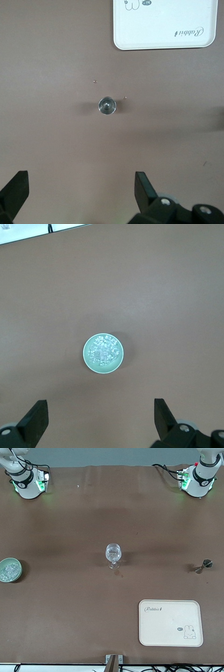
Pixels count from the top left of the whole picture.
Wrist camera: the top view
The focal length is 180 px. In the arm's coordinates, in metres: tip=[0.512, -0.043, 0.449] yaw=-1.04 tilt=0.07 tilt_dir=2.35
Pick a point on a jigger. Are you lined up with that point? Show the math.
Jigger: at (107, 106)
Going straight down, the gripper lands at: (99, 118)
Offset right in the image ~ 0.026 m
Offset up in the image ~ 0.040 m
Image right, in the arm's axes = (cos(yaw), sin(yaw)) = (cos(-1.04), sin(-1.04)) = (0.506, -0.862)
Image up, in the arm's axes = (-sin(yaw), cos(yaw)) = (0.862, 0.506)
Move = offset right * image right + offset up * image up = 0.026 * (0.506, -0.862) + 0.040 * (0.862, 0.506) = (0.048, -0.002) m
Target = tip + move = (0.512, -0.043) + (0.048, -0.002) = (0.560, -0.045) m
Distance to move = sqrt(0.048**2 + (-0.002)**2) = 0.048 m
Lined up (within 0.02 m)? 0.048 >= 0.02, so no
